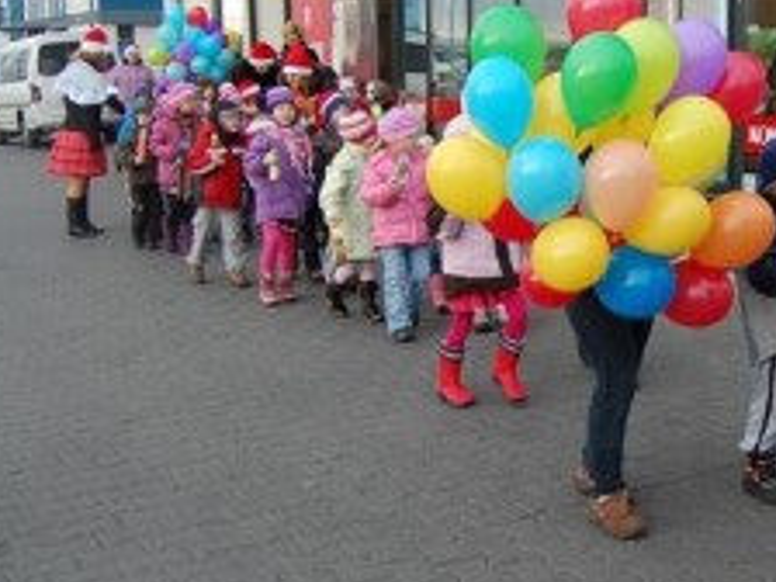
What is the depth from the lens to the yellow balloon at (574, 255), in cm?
528.5
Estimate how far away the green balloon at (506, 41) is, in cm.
570.3
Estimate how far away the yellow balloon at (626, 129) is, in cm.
555.9
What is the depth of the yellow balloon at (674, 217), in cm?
535.9
